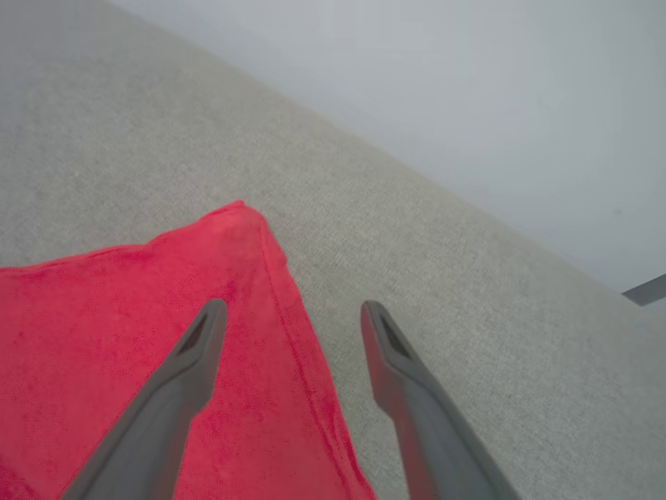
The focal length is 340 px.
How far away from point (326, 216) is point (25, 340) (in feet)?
0.724

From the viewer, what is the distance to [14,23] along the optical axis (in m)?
0.344

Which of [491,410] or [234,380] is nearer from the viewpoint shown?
[234,380]

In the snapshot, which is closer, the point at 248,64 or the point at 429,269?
the point at 429,269

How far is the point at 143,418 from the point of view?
60 mm

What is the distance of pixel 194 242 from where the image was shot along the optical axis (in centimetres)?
23.2

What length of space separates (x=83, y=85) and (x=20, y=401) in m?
0.284

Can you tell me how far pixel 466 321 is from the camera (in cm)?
25.3

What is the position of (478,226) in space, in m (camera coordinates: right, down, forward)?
(0.125, -0.019, 0.315)

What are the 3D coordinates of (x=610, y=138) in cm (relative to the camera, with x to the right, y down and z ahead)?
(29.0, -11.6, 39.4)

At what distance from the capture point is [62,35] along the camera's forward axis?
343 millimetres

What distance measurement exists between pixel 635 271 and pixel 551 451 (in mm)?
379

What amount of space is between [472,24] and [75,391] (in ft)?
1.577

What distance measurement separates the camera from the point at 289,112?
0.347 m

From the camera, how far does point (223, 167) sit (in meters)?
0.281

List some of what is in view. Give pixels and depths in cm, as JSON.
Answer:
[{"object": "dark bar", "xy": [657, 286], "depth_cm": 49.8}]

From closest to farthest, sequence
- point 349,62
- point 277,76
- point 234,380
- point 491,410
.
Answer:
point 234,380, point 491,410, point 349,62, point 277,76

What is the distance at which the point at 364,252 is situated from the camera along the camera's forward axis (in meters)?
0.264
